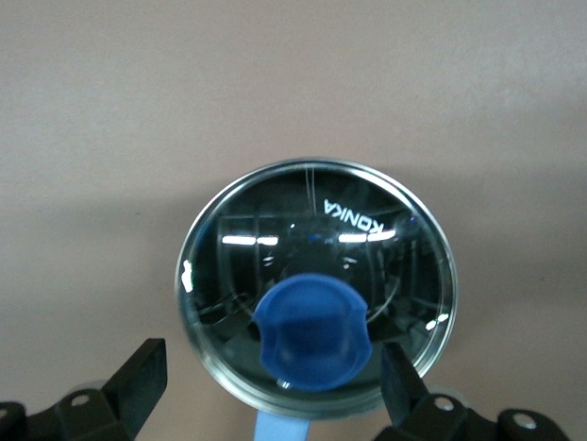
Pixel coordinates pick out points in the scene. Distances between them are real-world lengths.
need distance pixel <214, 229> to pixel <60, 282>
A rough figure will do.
20 cm

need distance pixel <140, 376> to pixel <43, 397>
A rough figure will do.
32 cm

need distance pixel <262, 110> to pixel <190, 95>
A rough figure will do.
6 cm

